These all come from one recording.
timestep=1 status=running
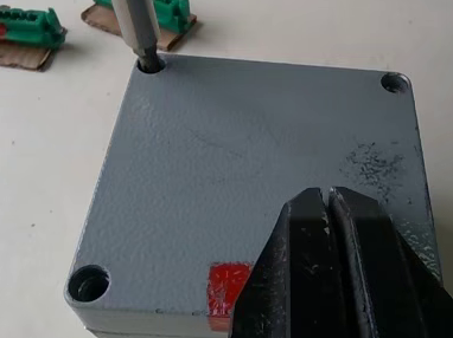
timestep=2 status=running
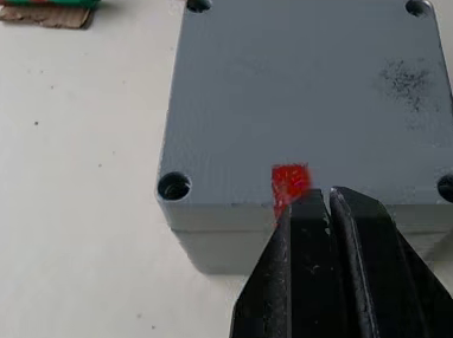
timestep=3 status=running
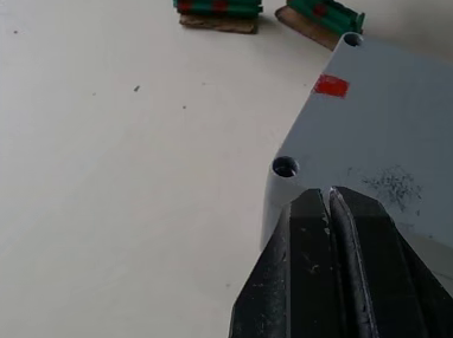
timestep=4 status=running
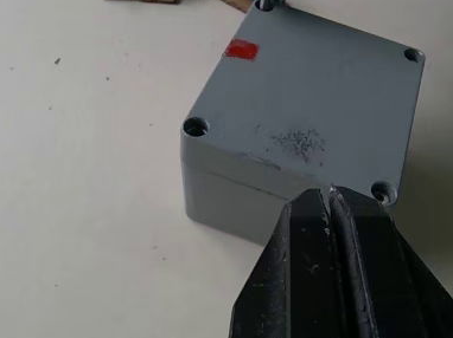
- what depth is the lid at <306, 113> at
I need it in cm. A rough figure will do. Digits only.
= 16
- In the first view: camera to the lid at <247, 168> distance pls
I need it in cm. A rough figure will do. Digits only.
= 11
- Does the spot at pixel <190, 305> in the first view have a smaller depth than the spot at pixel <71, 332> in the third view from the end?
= Yep.
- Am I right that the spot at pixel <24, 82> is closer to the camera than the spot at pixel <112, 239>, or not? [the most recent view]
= Nope.
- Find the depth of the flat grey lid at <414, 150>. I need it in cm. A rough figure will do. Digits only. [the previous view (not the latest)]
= 15
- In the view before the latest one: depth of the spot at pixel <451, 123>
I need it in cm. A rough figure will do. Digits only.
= 16
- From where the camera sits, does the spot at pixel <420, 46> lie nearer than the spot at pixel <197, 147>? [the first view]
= Nope.
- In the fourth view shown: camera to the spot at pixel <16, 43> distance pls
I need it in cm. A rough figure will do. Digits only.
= 25
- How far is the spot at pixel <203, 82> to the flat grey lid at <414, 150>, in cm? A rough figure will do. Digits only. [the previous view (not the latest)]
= 13
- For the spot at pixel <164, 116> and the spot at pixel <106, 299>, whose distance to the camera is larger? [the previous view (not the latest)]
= spot at pixel <164, 116>
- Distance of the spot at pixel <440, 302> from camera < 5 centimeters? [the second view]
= Nope.
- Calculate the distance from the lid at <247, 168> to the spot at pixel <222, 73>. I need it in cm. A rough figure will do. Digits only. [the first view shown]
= 3
